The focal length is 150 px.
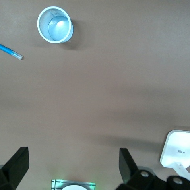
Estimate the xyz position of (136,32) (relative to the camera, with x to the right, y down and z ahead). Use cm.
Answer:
(13.4, -20.0, 50.2)

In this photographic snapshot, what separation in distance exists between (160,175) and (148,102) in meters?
0.345

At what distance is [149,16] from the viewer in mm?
490

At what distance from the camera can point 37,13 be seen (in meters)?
0.471

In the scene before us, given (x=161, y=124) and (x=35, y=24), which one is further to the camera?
(x=161, y=124)

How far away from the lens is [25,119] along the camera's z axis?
0.572 meters

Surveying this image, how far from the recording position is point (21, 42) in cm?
49.2

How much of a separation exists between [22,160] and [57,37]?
0.429m

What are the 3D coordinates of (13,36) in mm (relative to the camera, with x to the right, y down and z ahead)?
(-269, -192, 486)

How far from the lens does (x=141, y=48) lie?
0.517 metres

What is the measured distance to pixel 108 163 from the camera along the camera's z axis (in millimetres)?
645

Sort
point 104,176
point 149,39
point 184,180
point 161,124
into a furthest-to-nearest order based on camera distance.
point 104,176 → point 161,124 → point 149,39 → point 184,180

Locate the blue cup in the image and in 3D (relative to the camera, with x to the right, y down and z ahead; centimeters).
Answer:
(55, 24), at (-12.3, -21.8, 46.7)

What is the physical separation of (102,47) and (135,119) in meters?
0.296

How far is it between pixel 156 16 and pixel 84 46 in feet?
0.805

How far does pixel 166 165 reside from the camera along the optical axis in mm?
644

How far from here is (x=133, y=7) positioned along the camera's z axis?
1.575 ft
